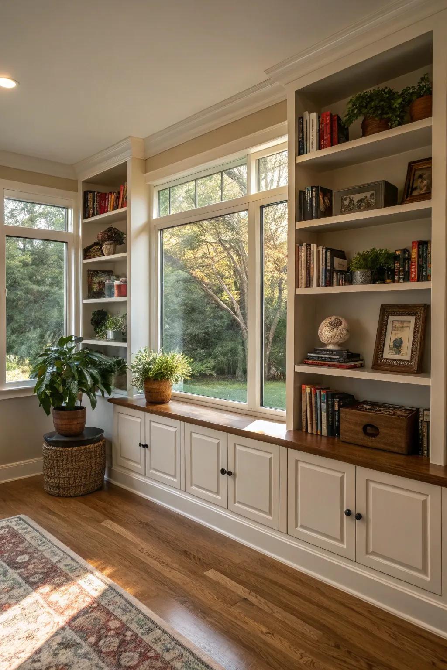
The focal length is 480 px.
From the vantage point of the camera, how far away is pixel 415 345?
7.71 feet

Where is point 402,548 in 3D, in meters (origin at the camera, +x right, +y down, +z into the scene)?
(0.81, 0.97, 2.16)

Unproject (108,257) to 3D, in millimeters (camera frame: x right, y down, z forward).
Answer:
(-1010, -683, 4207)

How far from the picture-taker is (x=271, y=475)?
2725 millimetres

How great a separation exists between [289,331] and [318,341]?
0.82 feet

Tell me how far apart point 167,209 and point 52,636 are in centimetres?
307

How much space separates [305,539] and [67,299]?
3.12 m

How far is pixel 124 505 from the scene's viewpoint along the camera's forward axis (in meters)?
3.49

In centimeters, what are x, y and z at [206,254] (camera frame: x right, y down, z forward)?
(-13, -62, 367)

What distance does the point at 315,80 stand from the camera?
8.52 ft

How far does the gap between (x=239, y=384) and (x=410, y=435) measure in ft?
4.54

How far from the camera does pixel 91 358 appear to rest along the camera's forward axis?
12.8 ft

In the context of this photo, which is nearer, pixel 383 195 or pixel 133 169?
pixel 383 195

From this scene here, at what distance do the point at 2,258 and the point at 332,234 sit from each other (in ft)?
9.26

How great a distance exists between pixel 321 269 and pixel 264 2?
4.24ft

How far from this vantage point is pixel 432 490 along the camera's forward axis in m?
2.06

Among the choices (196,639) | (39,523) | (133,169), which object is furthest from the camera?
(133,169)

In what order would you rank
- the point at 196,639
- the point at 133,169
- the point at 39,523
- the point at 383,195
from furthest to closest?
the point at 133,169 → the point at 39,523 → the point at 383,195 → the point at 196,639

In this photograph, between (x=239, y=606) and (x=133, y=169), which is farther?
(x=133, y=169)

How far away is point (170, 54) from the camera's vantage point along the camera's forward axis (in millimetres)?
2596

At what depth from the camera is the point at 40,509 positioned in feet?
11.3

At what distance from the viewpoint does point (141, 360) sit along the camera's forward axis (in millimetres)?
3674

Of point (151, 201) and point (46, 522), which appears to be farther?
point (151, 201)
